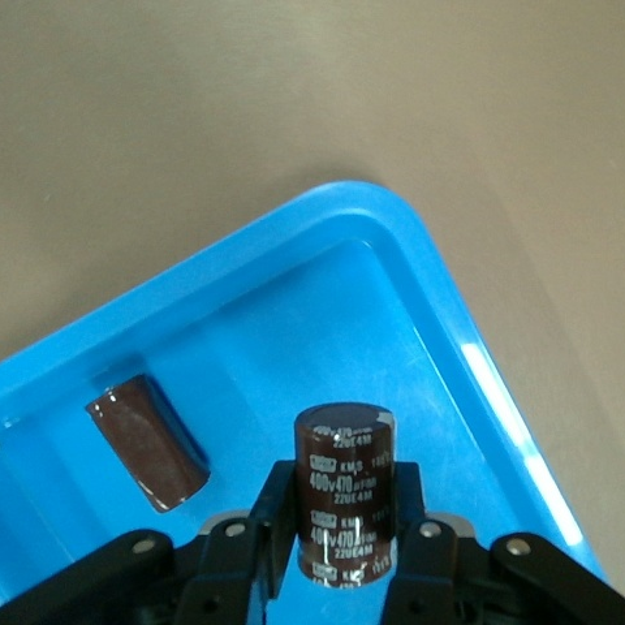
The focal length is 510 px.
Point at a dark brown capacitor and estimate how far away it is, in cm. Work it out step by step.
Location: (343, 475)
Edge pixels: (343, 402), (349, 587)
Span in pixels = sqrt((349 - 343)^2 + (587 - 402)^2) = 185 px
Physical span ≈ 5.2 cm
Depth = focal length * physical span / span in pixels = 510 * 5.2 / 185 = 14.3 cm
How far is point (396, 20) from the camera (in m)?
0.23
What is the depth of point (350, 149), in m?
0.24
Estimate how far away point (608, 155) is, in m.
0.24
